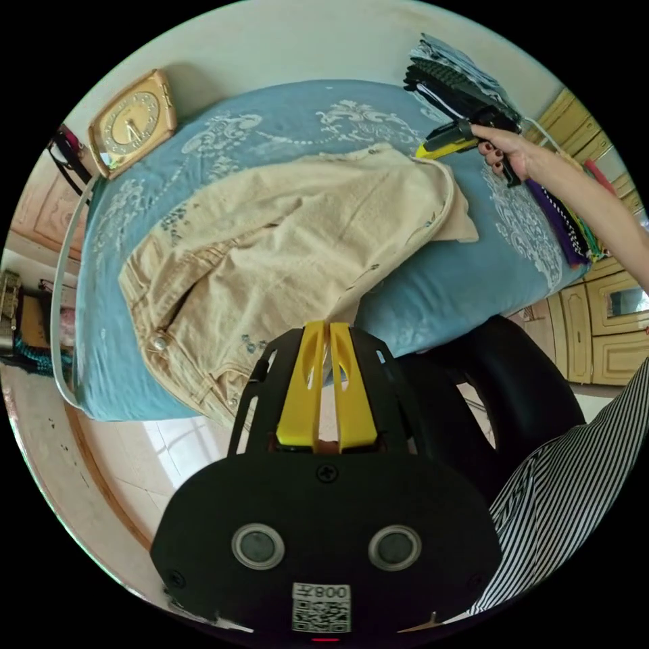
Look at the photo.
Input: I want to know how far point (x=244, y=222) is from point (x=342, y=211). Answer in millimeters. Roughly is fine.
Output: 188 mm
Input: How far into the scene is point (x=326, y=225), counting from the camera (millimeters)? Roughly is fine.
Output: 302 mm
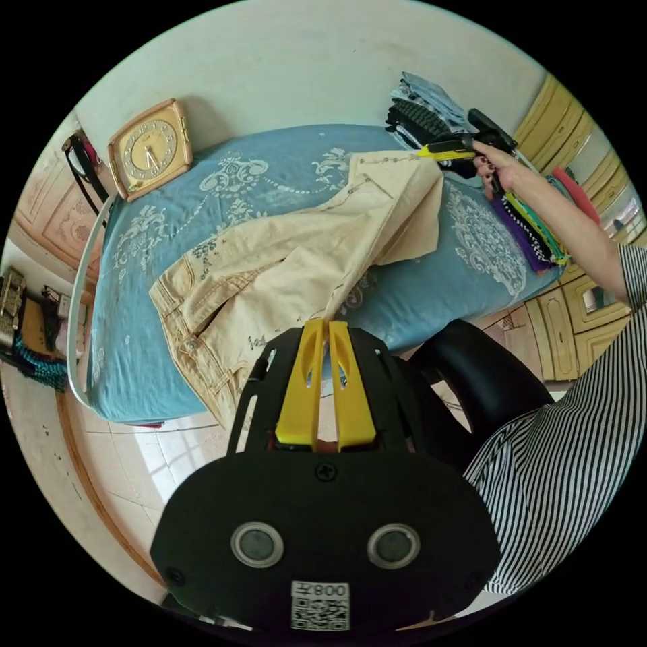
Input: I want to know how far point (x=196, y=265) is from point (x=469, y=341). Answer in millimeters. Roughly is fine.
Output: 827 mm
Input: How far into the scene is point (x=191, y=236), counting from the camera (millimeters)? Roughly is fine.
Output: 514 mm
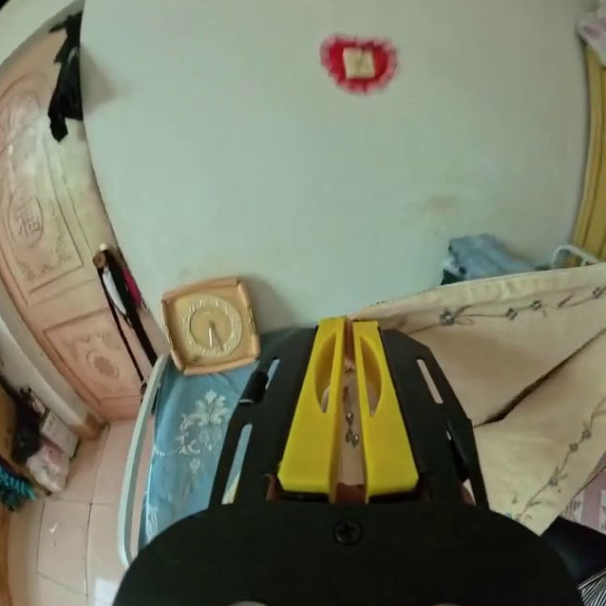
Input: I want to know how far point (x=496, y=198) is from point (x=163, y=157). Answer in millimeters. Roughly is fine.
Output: 1732 mm
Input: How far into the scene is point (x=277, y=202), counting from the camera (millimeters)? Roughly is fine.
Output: 1201 mm
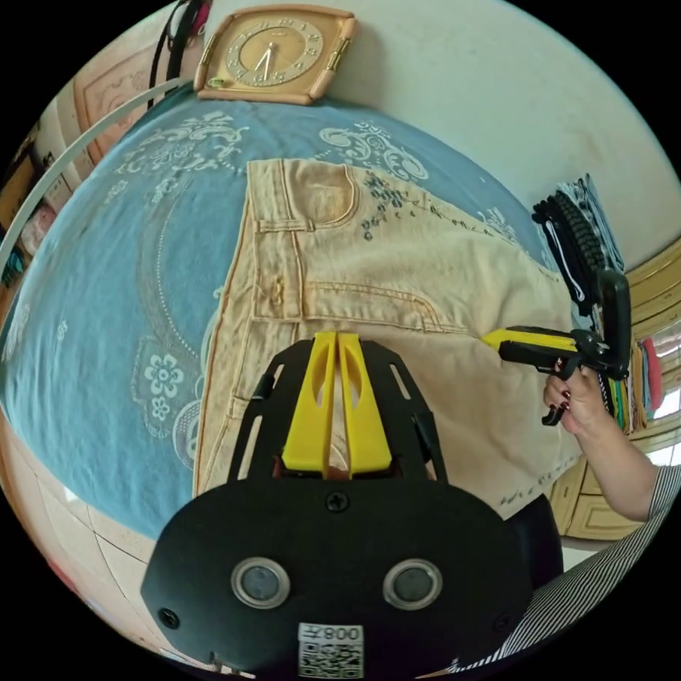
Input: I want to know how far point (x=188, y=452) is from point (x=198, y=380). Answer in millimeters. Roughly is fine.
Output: 82 mm
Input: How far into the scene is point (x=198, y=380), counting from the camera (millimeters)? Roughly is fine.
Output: 197 mm
